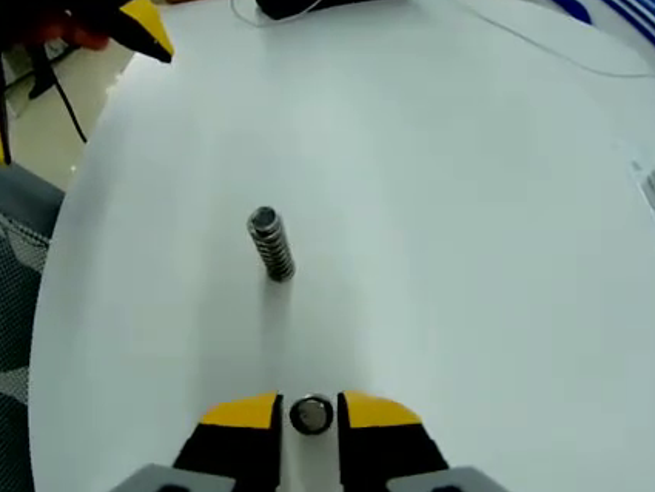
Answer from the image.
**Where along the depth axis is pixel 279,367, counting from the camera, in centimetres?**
around 16.2 centimetres

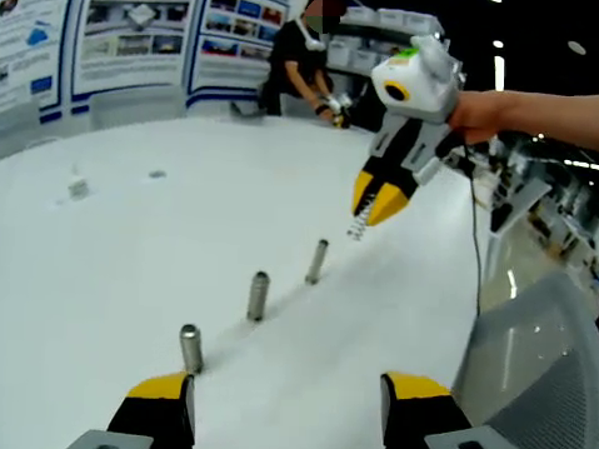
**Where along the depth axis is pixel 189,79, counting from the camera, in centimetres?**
around 190.8 centimetres

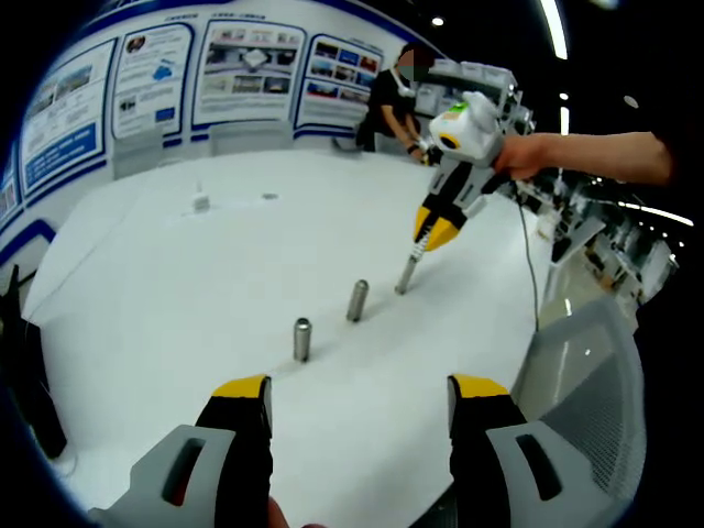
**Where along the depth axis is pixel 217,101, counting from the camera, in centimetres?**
around 131.6 centimetres

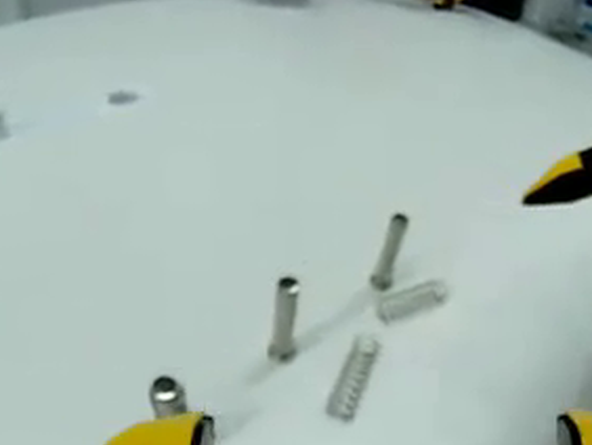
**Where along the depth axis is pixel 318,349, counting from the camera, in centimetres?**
around 26.1 centimetres

